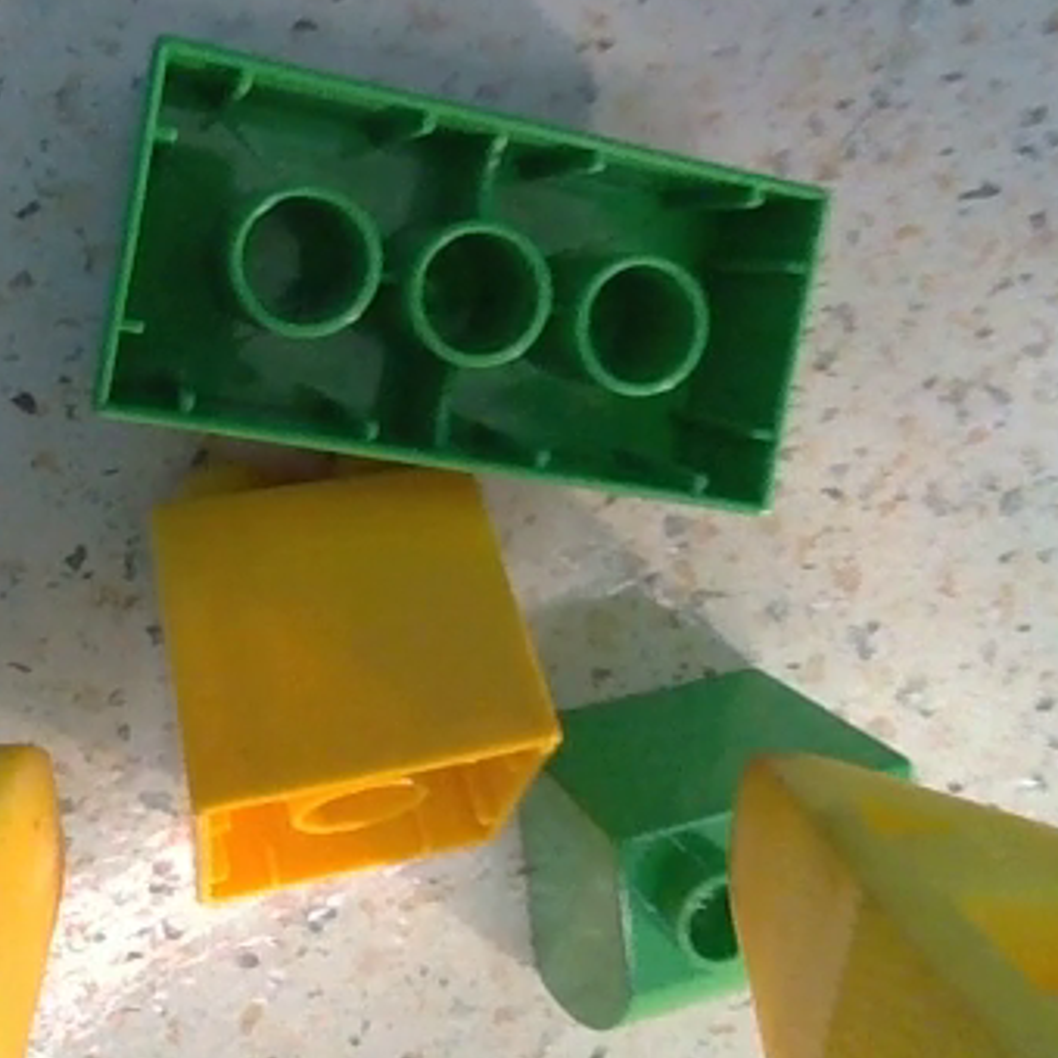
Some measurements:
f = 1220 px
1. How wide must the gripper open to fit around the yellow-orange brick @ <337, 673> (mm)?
~32 mm
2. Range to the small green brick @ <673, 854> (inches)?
~4.4 in
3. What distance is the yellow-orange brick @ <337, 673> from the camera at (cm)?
~10.6 cm
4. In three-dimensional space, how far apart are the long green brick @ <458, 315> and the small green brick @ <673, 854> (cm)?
~5.4 cm
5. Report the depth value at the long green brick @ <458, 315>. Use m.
~0.118 m
